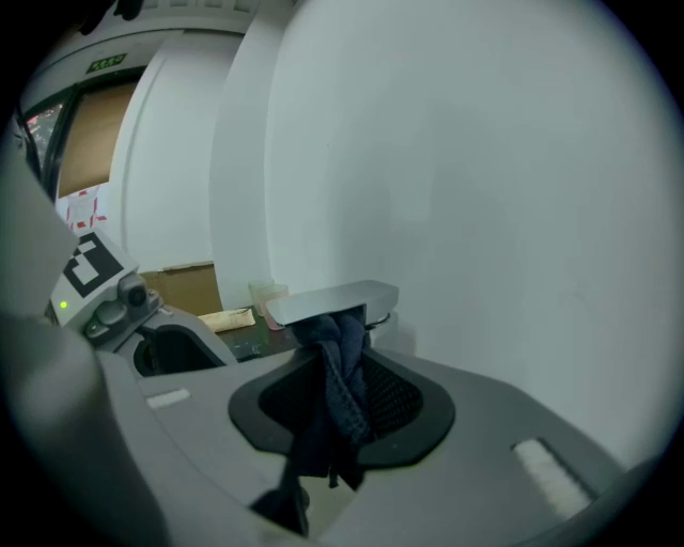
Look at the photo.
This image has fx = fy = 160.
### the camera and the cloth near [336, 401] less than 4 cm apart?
no

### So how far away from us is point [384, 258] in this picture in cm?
Close to 18.1 cm.

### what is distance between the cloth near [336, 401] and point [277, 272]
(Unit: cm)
~46.6 cm

